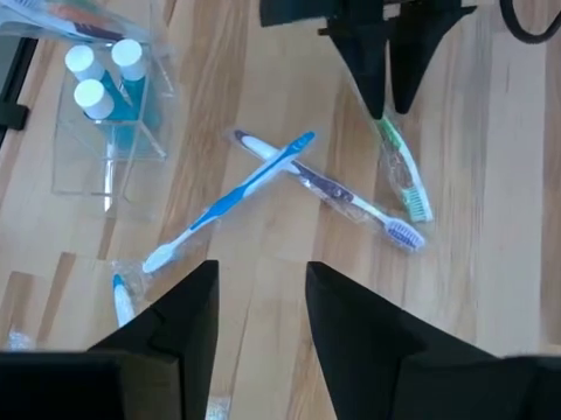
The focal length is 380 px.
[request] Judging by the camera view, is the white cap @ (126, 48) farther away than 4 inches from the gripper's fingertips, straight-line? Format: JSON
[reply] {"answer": true}
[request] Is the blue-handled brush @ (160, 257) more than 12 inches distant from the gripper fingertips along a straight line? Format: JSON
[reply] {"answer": false}
